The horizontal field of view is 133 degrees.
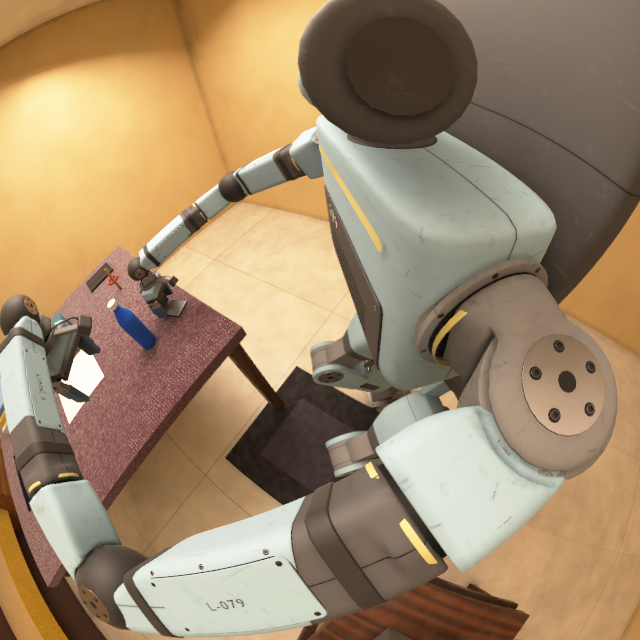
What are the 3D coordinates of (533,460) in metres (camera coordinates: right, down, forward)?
(0.117, 0.077, 0.106)

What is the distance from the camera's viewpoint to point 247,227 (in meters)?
2.428

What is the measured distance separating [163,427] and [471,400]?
2.577 ft

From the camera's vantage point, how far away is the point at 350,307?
5.598 feet

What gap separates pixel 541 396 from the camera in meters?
0.117

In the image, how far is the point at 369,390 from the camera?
1099mm

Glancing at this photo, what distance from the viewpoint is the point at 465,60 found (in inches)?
2.78

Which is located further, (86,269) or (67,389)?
(86,269)

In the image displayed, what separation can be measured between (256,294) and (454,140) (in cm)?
175.2

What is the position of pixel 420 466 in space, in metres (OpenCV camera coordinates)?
(0.054, 0.078, 0.126)

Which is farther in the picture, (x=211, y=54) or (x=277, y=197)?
(x=277, y=197)

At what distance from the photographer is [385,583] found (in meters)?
0.103

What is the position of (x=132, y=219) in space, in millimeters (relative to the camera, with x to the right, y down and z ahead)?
(-1595, -855, 1860)

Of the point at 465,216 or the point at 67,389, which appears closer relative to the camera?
the point at 465,216

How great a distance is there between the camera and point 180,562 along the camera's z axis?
0.384 ft

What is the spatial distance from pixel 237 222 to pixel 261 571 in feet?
9.055

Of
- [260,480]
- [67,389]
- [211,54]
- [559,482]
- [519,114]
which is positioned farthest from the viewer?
[211,54]

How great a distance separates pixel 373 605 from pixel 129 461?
2.577ft

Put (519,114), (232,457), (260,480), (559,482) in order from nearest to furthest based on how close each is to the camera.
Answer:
(559,482), (519,114), (260,480), (232,457)

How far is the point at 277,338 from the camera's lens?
5.392 feet

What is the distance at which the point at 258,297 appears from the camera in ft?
6.121

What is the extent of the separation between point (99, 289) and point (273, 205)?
1.863 metres

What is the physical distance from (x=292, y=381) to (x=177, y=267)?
1.612m
